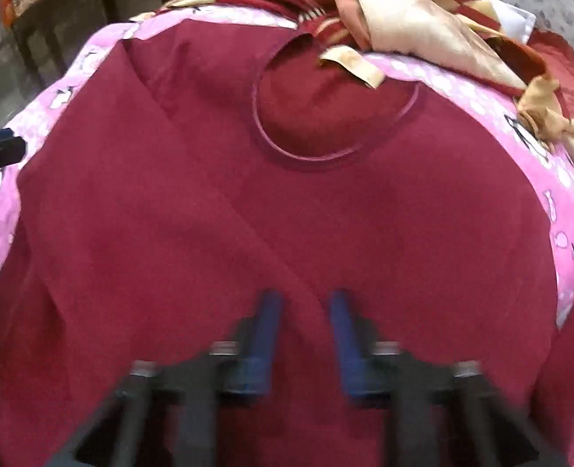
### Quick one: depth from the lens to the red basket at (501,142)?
no red basket in view

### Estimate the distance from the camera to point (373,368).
6.8 centimeters

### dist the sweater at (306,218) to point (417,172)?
6.0 centimeters

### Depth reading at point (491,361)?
9.2 centimeters

